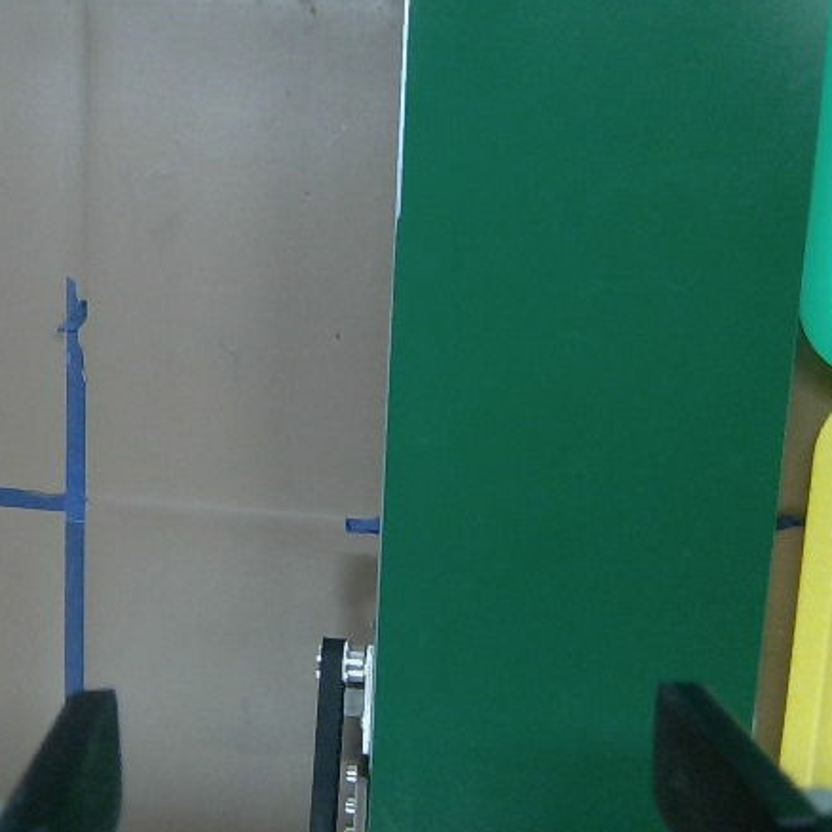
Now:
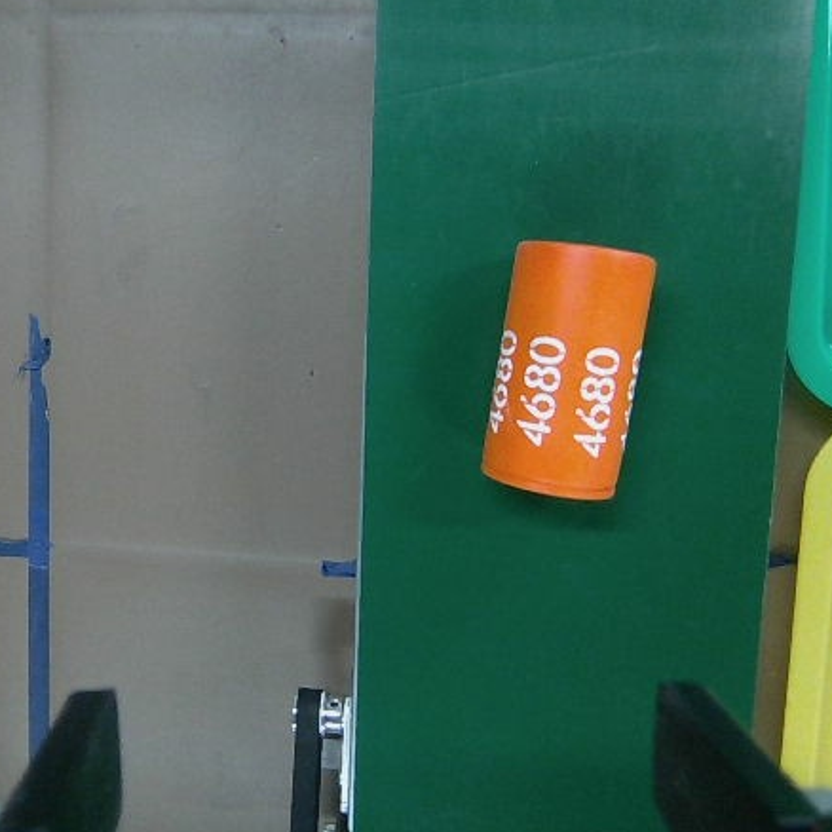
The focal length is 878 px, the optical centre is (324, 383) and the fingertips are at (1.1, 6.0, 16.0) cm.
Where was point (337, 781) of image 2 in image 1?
[359, 728]
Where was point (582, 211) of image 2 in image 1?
[602, 183]
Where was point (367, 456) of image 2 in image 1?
[390, 423]
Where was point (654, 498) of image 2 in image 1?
[665, 469]
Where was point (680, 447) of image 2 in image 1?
[692, 416]
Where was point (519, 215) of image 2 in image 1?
[543, 188]
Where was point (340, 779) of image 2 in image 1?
[362, 729]
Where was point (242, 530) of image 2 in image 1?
[269, 488]
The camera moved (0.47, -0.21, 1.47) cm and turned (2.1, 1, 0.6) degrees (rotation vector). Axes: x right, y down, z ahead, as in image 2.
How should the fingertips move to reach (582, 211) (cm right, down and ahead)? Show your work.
Match in image 1: (602, 183)
Lens distortion: small
Corrected for the turn = (602, 183) rotated by (-2.1, -1, -0.6) degrees = (581, 215)
Shift in y = 215 - 211 = 4 px, too small to triangulate
Depth by eye ~ 31.0 cm
Right of the camera = (x - centre x) * depth / focal length = (582 - 324) * 31.0 / 878 = 9.1 cm
Down from the camera = (y - centre y) * depth / focal length = (211 - 383) * 31.0 / 878 = -6.1 cm
Offset = (right, down, depth) - fingertips = (9.1, -6.1, 31.0) - (1.1, 6.0, 16.0) = (8.0, -12.1, 15.0) cm
Would closing now pinch that exact spot? no
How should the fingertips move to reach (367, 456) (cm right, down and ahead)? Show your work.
Match in image 1: (390, 423)
Lens distortion: small
Corrected for the turn = (390, 423) rotated by (-2.1, -1, -0.6) degrees = (375, 455)
Shift in x = 375 - 367 = 8 px, too small to triangulate
Depth by eye ~ 32.8 cm
Right of the camera = (x - centre x) * depth / focal length = (367 - 324) * 32.8 / 878 = 1.6 cm
Down from the camera = (y - centre y) * depth / focal length = (456 - 383) * 32.8 / 878 = 2.7 cm
Offset = (right, down, depth) - fingertips = (1.6, 2.7, 32.8) - (1.1, 6.0, 16.0) = (0.5, -3.3, 16.8) cm
Would closing now pinch that exact spot? no
